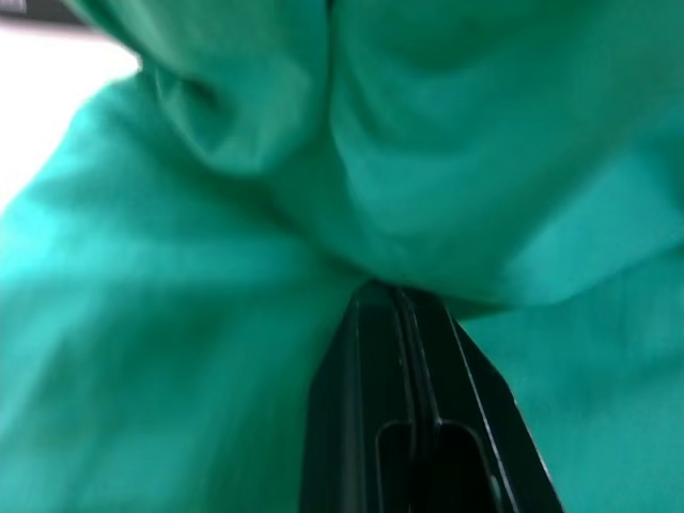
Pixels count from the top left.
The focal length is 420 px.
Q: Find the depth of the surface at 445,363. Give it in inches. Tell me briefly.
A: The surface at 445,363 has a depth from the camera of 2.6 inches.
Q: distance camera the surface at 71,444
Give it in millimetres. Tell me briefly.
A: The surface at 71,444 lies at roughly 73 millimetres from the camera.
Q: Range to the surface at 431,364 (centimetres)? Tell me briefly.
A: From where the picture was taken, the surface at 431,364 is about 6.5 centimetres away.
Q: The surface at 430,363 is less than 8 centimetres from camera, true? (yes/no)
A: Yes
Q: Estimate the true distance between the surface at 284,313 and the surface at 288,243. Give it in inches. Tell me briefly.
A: Between the surface at 284,313 and the surface at 288,243, the distance is 0.6 inches.
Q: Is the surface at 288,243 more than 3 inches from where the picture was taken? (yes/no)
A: Yes
